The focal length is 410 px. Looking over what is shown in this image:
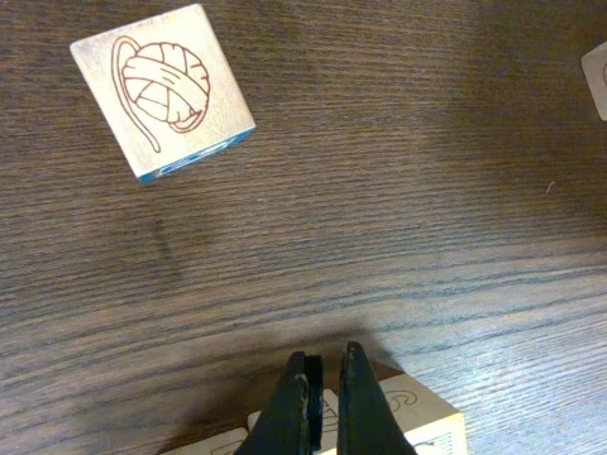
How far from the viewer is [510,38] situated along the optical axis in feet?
0.526

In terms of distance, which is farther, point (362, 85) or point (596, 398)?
point (596, 398)

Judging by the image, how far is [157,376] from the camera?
0.409 feet

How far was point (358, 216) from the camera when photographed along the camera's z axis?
143 mm

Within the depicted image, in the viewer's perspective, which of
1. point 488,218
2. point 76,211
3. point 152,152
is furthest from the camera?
point 488,218

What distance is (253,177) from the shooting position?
0.131 metres

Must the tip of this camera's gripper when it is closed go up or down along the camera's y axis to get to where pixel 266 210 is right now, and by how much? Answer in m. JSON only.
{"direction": "up", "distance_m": 0.039}

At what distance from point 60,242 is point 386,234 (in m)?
0.102

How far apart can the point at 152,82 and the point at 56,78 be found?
41 mm

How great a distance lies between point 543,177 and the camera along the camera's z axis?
16.9 cm

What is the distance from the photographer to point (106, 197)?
11.8 centimetres

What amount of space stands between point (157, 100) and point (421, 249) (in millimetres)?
104

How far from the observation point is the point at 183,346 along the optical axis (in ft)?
0.416

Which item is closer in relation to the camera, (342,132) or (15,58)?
(15,58)

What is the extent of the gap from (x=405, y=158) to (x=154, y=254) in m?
0.091

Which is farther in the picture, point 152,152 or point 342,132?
point 342,132

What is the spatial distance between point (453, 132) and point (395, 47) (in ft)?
0.125

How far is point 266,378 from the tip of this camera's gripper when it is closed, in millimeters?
46

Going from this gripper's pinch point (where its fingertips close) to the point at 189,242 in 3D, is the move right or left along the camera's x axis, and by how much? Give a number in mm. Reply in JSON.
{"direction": "left", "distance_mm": 37}

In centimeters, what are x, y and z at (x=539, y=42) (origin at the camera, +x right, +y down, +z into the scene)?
(9.7, -7.6, 16.5)

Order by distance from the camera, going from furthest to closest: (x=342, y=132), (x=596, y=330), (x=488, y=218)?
(x=596, y=330), (x=488, y=218), (x=342, y=132)

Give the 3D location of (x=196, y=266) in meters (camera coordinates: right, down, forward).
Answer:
(-0.033, 0.012, 0.127)

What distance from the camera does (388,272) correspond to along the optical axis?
14.8 cm

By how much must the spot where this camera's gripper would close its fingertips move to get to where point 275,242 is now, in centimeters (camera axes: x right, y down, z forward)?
(-1.1, -2.9, 3.9)

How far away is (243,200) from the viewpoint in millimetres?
130

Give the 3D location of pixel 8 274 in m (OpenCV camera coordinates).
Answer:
(-0.079, 0.013, 0.112)

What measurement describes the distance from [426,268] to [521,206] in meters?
0.052
